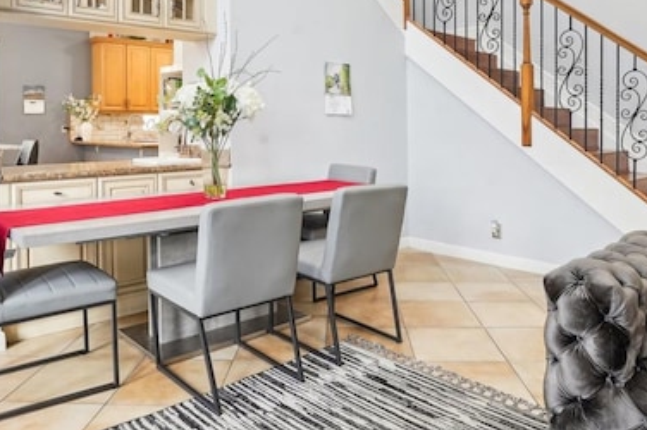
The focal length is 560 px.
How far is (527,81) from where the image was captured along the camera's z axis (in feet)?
14.1

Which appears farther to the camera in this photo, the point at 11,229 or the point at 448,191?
the point at 448,191

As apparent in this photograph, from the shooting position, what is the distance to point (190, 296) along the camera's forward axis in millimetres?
2423

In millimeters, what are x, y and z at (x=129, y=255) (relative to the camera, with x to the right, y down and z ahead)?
(-1233, 250, 3625)

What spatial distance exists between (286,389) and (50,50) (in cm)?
680

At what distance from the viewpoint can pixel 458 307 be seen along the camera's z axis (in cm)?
372

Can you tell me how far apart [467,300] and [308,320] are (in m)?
1.11

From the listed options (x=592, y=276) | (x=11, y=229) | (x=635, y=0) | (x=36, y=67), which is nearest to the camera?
(x=592, y=276)

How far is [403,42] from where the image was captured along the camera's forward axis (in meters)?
5.21

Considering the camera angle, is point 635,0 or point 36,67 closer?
point 635,0

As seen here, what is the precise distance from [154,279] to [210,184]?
2.31 feet

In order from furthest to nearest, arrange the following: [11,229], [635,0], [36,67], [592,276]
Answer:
[36,67] → [635,0] → [11,229] → [592,276]

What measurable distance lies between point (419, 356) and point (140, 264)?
1870mm

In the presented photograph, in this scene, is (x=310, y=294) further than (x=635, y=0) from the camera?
No

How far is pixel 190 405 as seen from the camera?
97.7 inches

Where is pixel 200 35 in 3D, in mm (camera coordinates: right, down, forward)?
(-904, -1323, 4041)

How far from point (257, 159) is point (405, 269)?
1.50 meters

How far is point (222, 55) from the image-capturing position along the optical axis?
404 centimetres

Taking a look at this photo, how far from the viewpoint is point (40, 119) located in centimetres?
757

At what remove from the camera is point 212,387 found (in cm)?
238

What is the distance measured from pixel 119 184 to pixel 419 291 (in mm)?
2152

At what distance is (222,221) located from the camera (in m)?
2.26

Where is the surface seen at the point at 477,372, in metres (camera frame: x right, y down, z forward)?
(0.74, 0.75, 2.79)
